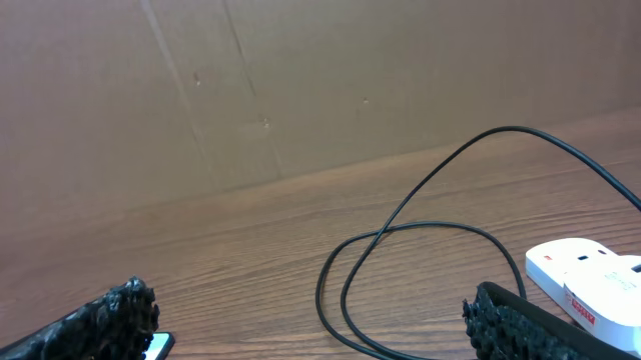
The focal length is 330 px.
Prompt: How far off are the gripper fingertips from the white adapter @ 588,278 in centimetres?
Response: 23.7 cm

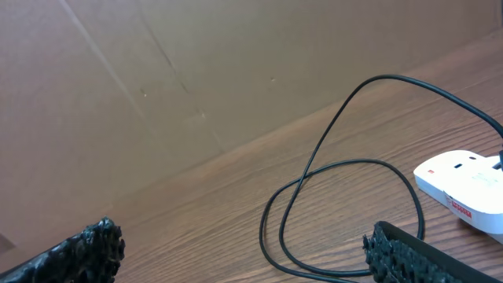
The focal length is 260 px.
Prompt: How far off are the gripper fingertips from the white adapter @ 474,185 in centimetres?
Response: 22.5 cm

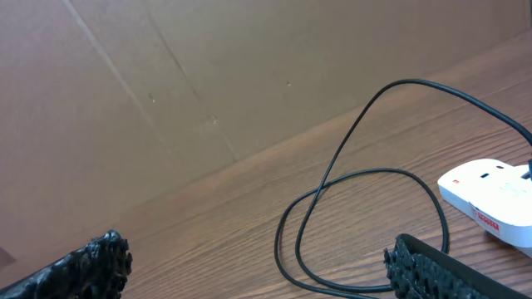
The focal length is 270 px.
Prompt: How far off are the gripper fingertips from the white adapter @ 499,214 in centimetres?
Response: 21.3 cm

